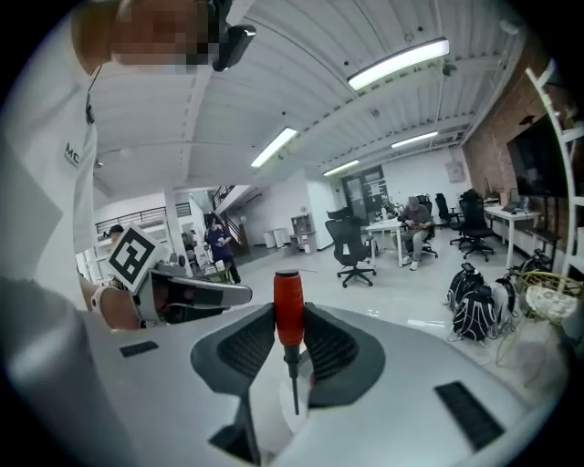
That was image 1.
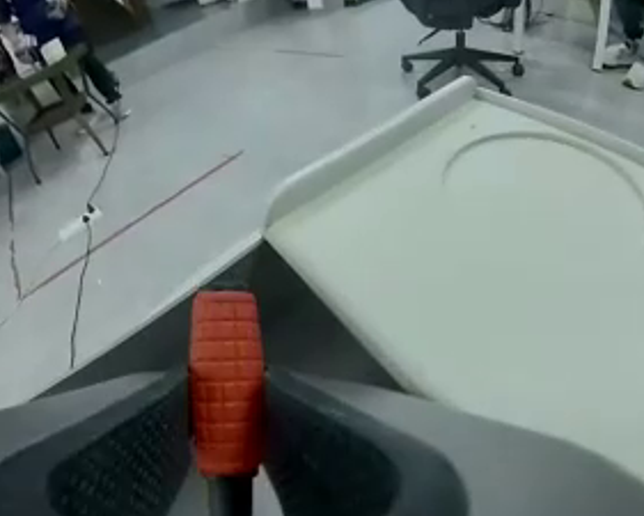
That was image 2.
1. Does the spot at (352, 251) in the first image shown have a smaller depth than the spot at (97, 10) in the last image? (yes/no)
yes
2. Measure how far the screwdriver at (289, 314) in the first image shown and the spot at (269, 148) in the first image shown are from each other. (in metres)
about 2.37 meters
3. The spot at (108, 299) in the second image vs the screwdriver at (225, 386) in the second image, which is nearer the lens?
the screwdriver at (225, 386) in the second image
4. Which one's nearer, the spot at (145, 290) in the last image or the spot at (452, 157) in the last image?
the spot at (452, 157) in the last image
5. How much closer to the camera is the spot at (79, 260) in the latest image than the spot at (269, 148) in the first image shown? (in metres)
0.77 meters
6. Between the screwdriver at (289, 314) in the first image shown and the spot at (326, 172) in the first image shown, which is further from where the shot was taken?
the spot at (326, 172) in the first image shown
